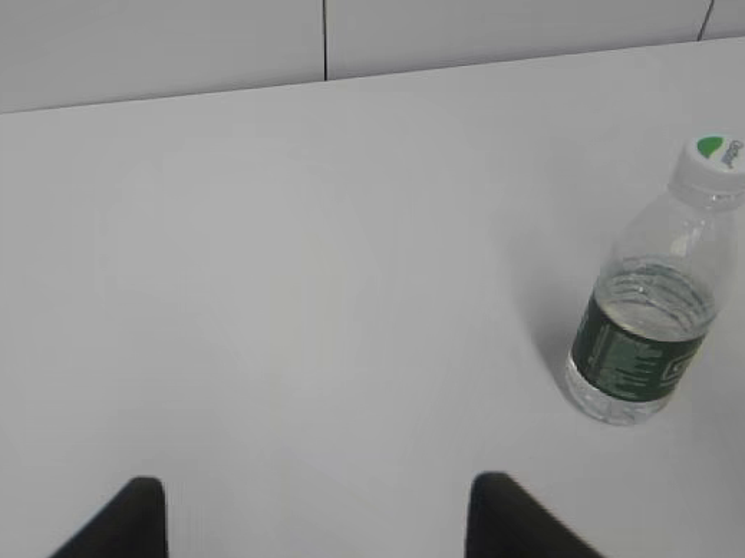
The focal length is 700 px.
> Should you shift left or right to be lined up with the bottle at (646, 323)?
right
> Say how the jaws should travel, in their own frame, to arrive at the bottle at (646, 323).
6.6 inches to the right, 2.0 inches down, 9.1 inches forward
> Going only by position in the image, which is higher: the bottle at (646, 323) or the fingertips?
the bottle at (646, 323)
